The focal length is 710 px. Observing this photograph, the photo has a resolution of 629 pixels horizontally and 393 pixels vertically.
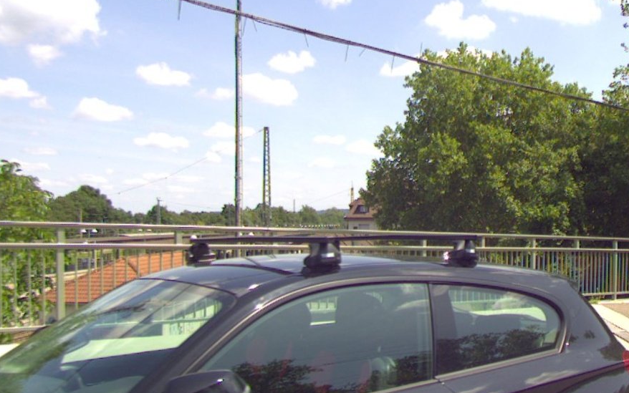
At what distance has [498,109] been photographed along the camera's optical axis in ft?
161

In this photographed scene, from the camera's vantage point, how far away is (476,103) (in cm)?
5123

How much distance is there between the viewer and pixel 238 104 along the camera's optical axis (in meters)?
57.5

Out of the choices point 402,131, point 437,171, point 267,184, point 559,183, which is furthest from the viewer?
point 267,184

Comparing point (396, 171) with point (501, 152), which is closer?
point (501, 152)

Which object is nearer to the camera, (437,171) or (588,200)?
(588,200)

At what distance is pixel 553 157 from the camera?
77.5 ft

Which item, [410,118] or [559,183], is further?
[410,118]

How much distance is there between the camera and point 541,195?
2168 cm

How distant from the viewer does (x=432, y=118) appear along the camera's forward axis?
52.3 m

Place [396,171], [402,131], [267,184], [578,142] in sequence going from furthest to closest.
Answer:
[267,184] > [396,171] > [402,131] > [578,142]

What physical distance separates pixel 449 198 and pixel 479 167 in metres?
3.54

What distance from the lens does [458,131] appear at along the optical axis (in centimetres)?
4970

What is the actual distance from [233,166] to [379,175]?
1136cm

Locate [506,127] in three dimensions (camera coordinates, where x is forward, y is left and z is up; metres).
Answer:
(47.69, -13.21, 4.57)

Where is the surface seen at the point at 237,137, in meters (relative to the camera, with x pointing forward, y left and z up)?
(57.39, 5.77, 4.43)

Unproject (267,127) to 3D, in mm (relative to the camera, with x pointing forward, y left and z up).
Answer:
(66954, 4027, 6067)

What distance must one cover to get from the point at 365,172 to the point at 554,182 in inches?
1316

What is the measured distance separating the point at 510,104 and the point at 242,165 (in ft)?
69.3

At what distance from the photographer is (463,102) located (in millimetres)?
49233

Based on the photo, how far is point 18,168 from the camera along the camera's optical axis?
50.5ft

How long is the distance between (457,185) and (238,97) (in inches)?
741

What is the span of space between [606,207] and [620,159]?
216 cm
